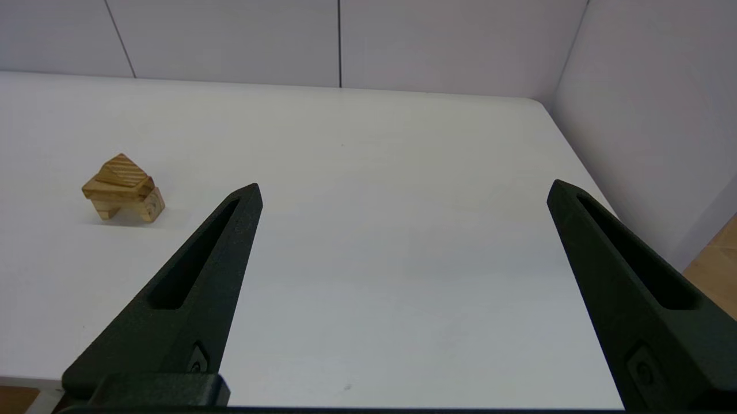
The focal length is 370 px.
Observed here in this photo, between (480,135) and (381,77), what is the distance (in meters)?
0.223

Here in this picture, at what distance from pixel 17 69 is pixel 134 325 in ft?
3.153

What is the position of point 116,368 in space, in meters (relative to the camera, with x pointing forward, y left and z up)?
(0.063, 0.043, -0.027)

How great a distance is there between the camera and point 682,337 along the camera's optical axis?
67 mm

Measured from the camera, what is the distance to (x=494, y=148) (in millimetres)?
523

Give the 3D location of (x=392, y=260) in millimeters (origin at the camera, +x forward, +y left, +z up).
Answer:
(356, -22, -48)

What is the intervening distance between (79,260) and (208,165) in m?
0.180

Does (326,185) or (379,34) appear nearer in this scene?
(326,185)

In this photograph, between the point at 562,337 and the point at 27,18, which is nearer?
the point at 562,337

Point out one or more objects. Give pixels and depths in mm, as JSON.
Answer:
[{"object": "darker honey-brown flat rectangular slab", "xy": [117, 188], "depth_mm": 368}, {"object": "pale tan arched wooden block", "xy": [151, 207], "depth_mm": 386}]

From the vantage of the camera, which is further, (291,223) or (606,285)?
(291,223)

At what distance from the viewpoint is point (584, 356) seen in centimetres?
28.2

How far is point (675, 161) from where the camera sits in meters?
0.375

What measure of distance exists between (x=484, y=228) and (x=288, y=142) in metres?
0.295

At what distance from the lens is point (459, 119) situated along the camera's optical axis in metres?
0.592

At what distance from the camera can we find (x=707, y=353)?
0.211 feet

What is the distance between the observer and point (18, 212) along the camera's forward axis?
403 millimetres

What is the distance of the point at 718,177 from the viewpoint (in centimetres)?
32.6
